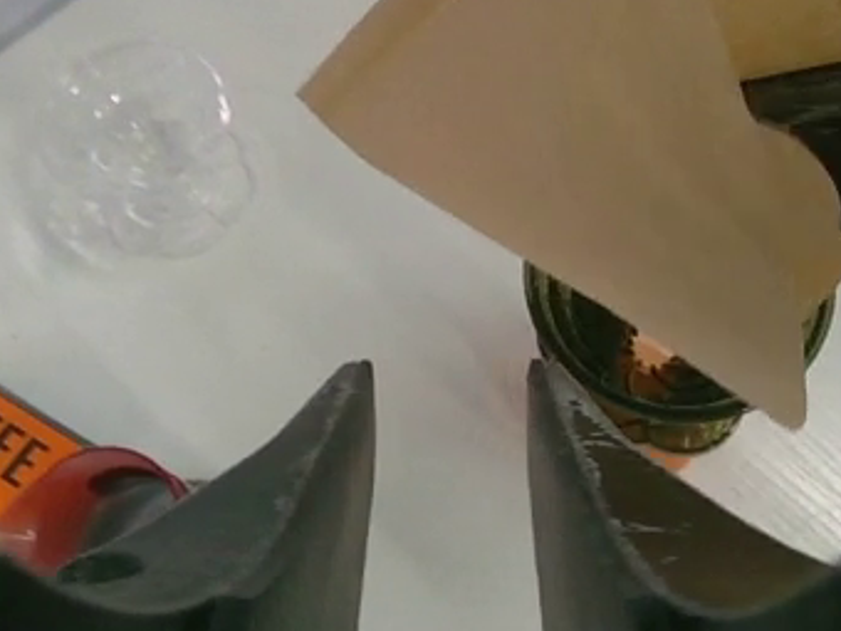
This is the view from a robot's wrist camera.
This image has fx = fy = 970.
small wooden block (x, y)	Not found
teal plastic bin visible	0
